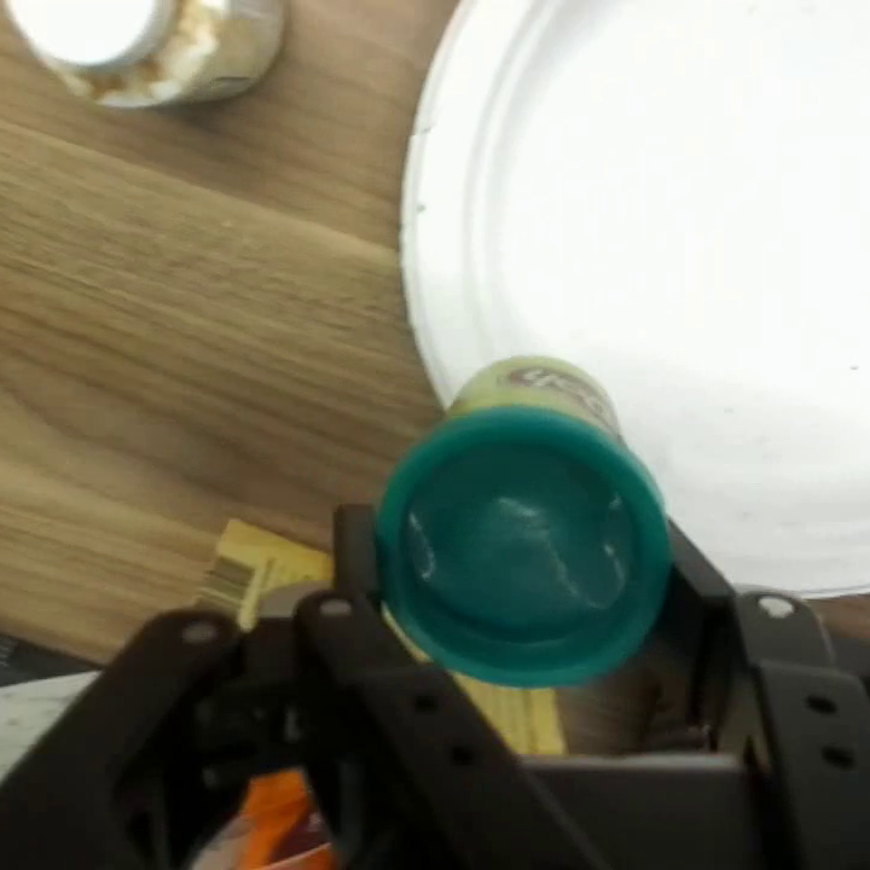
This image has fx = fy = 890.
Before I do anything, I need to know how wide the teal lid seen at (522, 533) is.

approx. 4.7 centimetres

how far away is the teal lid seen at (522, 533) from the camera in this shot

approx. 15.0 centimetres

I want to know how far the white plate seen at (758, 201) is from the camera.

approx. 23.9 centimetres

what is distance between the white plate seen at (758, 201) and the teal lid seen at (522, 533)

approx. 14.6 centimetres

